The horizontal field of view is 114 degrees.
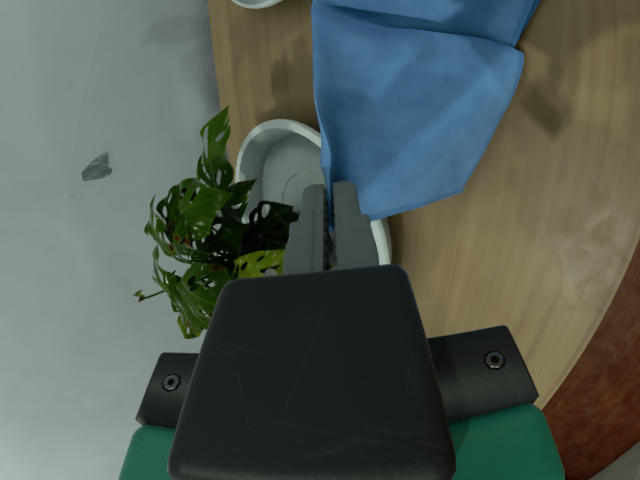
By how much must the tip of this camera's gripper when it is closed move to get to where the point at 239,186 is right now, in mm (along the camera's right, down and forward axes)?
(-84, -30, 138)

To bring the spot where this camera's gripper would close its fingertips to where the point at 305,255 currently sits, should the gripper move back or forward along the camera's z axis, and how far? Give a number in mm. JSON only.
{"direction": "back", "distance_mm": 57}

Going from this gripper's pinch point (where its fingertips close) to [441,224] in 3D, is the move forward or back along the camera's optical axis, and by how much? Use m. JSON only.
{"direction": "forward", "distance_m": 0.128}

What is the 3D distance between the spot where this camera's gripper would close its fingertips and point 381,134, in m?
0.049

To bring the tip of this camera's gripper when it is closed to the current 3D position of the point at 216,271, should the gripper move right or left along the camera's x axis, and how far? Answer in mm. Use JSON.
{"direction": "left", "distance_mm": 95}

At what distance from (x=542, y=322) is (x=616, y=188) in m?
0.142

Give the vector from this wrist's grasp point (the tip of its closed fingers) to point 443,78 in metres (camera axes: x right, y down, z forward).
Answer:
(0.070, -0.076, 0.002)

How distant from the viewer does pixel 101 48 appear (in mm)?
363

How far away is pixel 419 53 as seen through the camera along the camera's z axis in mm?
170

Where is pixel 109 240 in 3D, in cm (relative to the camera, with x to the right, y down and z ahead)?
(-37.5, 0.1, 48.8)

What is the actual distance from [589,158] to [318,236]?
8.14 inches

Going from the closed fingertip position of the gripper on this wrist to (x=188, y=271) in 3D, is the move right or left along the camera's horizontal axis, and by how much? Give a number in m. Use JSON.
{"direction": "left", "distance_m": 0.125}

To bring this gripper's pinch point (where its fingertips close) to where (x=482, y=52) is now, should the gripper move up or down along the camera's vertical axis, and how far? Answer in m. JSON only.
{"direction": "up", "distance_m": 0.101}

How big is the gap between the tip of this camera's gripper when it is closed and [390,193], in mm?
41

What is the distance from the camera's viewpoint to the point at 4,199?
0.328 metres

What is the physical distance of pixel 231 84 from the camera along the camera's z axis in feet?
1.528

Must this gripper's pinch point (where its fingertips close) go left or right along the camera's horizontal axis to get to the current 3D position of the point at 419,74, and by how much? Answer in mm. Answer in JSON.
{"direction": "right", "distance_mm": 55}

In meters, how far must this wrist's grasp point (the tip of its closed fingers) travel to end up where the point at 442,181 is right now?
0.090

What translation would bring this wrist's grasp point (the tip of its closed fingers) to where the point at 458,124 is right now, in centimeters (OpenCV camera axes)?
(8.0, -4.9, 1.0)

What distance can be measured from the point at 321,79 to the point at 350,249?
10.7cm
